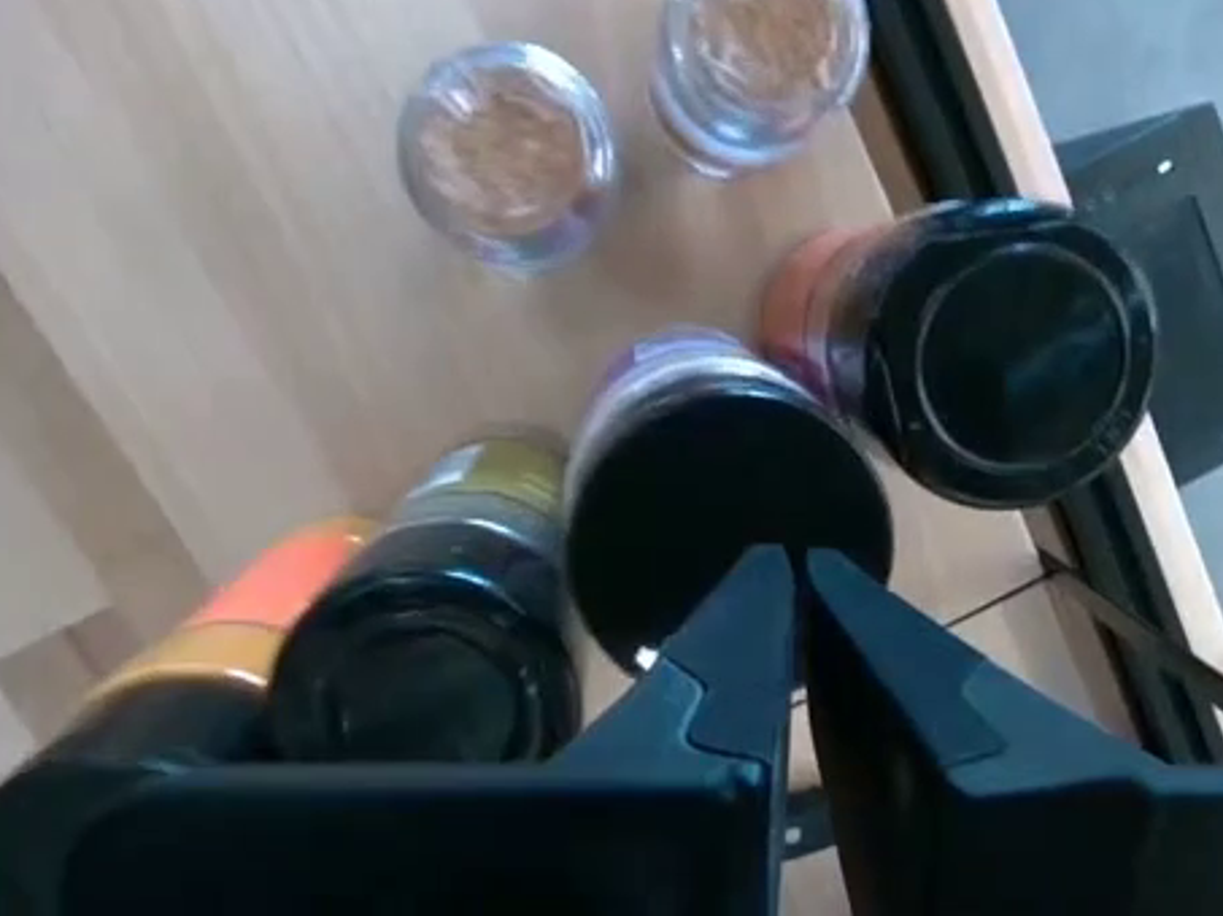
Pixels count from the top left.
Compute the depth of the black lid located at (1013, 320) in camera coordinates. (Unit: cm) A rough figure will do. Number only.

12

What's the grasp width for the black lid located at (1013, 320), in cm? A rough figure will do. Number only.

4

